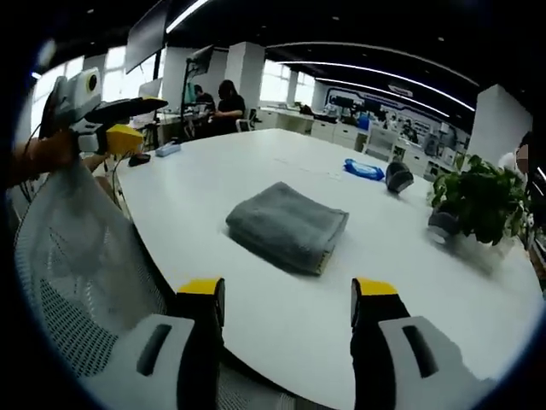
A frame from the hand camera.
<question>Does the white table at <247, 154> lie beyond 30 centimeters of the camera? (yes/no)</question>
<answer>yes</answer>
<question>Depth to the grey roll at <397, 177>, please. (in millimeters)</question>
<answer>approximately 544 millimeters</answer>
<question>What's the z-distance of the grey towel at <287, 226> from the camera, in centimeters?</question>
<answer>approximately 29.2 centimeters</answer>
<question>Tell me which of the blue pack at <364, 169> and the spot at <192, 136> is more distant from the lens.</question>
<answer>the spot at <192, 136></answer>
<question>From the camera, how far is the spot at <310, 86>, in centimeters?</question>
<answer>approximately 593.0 centimeters</answer>
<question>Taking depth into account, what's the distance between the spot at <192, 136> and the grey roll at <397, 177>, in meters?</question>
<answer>approximately 2.440 meters</answer>
